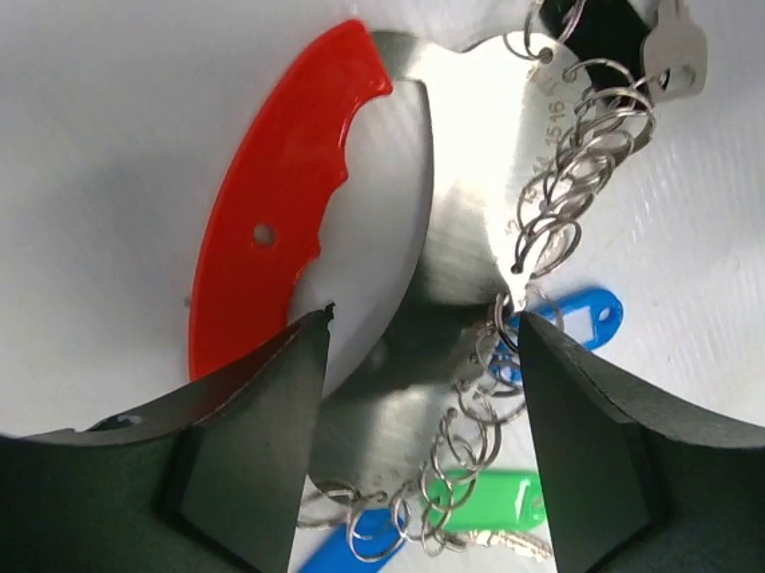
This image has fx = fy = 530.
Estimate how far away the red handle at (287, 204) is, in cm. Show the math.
Real size ≈ 2.5 cm
Edge pixels: (226, 177), (321, 220)
Apparent size = sqrt((321 - 226)^2 + (220 - 177)^2) = 104 px
Depth = focal length * real size / apparent size = 530 * 2.5 / 104 = 12.7 cm
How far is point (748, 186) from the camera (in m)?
0.170
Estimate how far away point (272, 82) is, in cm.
12.8
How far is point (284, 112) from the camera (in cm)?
12.7
